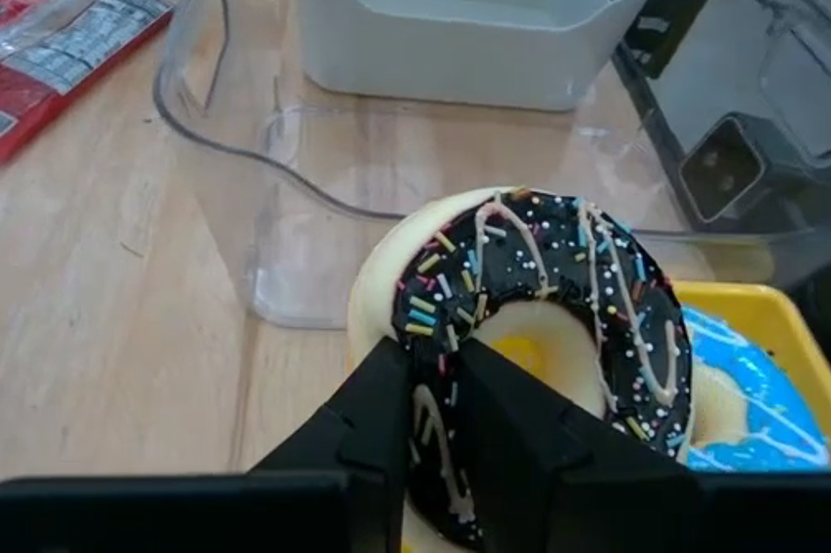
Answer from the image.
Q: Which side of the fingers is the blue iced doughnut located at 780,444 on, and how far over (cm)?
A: Right 10.9 centimetres
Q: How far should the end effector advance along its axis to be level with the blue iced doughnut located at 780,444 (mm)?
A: Around 32 millimetres
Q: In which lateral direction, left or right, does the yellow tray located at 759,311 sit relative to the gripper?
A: Right
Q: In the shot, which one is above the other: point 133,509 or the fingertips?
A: The fingertips
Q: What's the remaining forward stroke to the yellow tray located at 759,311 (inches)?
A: Around 3.2 inches
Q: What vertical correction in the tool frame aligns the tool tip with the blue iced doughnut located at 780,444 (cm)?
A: Down 4.9 centimetres
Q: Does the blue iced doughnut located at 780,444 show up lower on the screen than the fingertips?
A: Yes
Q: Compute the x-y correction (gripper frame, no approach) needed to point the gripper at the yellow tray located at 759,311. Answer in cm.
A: Right 13.1 centimetres, then down 2.9 centimetres
